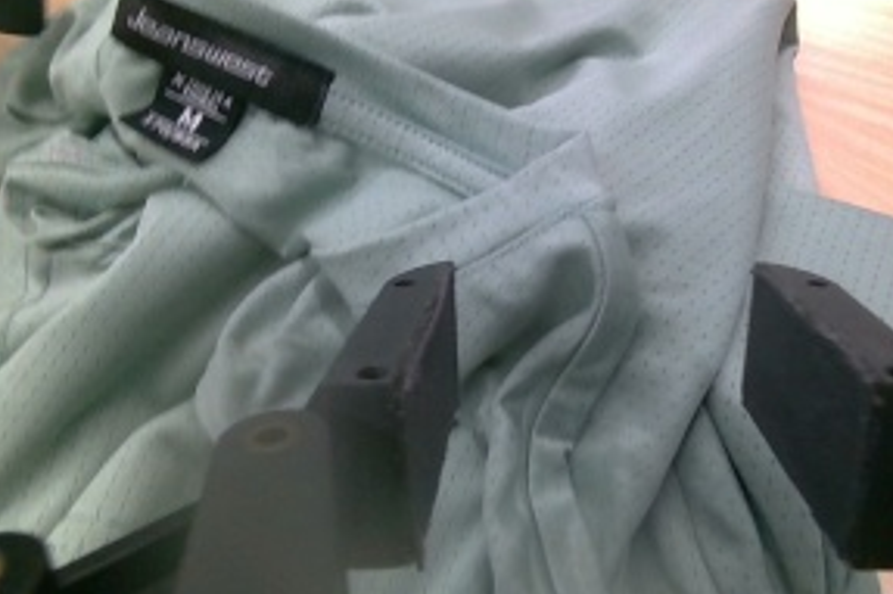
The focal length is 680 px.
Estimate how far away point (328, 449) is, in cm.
6.1
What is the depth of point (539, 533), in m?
0.101
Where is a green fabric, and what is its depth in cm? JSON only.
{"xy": [555, 141], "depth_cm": 16.5}
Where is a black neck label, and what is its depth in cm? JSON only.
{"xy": [194, 45], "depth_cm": 17.9}
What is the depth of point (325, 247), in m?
0.159
